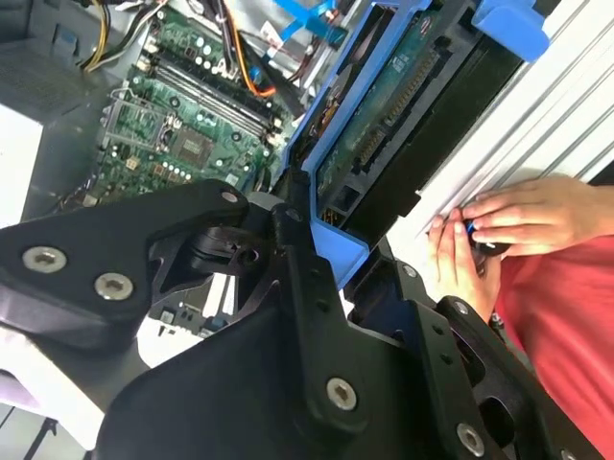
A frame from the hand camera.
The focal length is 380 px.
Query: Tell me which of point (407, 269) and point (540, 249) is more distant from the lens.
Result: point (540, 249)
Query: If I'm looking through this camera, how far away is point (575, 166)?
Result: about 0.474 m
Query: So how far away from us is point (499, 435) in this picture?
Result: about 0.091 m
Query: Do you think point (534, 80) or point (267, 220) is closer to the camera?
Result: point (267, 220)
